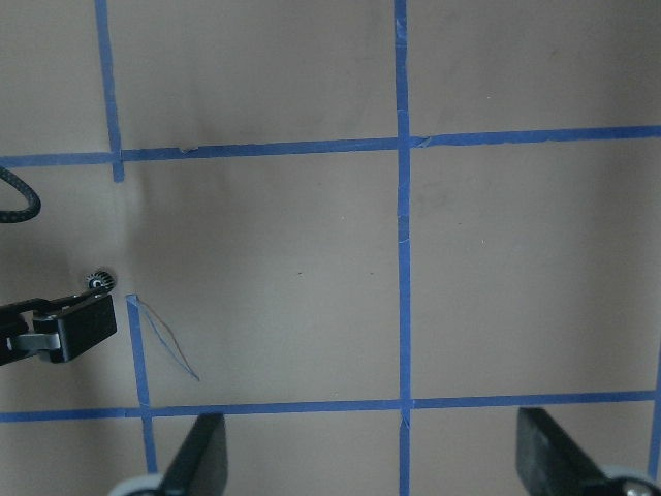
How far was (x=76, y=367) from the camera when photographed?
45.1 centimetres

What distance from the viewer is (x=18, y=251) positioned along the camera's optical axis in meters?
0.430

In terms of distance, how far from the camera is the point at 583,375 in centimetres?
44.5

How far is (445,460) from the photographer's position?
1.522 ft

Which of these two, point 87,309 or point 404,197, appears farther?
point 404,197

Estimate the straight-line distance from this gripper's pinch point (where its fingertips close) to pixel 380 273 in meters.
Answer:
0.274

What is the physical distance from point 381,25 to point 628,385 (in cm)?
39.4

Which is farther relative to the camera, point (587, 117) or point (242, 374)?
point (242, 374)

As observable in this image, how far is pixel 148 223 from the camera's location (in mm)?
424

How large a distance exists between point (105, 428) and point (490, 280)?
1.276 feet

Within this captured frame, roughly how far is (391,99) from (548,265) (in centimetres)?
20.1

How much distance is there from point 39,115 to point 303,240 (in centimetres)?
24.8

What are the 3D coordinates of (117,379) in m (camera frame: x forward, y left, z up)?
(0.452, 0.203, -0.124)

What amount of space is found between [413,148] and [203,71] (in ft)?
0.612

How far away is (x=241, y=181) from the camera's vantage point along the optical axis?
16.38 inches

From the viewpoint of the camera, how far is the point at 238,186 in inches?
16.41

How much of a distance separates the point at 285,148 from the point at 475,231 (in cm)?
18.1

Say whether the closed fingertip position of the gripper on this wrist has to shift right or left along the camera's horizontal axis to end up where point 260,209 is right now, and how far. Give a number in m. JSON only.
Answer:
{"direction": "left", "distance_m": 0.075}

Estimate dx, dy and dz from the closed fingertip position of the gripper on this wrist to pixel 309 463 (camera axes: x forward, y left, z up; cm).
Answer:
(30.6, 3.4, -15.1)

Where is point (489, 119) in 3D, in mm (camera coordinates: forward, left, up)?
(404, -131, 108)

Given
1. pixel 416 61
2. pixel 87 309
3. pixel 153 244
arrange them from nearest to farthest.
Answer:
pixel 87 309 < pixel 416 61 < pixel 153 244

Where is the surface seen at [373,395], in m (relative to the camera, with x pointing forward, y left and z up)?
(0.452, -0.038, -0.138)

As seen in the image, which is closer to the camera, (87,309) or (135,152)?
(87,309)

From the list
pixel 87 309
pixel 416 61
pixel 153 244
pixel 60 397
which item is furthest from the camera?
pixel 60 397

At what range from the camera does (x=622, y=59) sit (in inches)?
15.46

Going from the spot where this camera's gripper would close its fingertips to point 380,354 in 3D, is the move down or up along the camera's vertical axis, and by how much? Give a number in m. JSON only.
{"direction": "down", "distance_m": 0.041}

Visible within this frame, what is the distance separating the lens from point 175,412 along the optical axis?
458mm
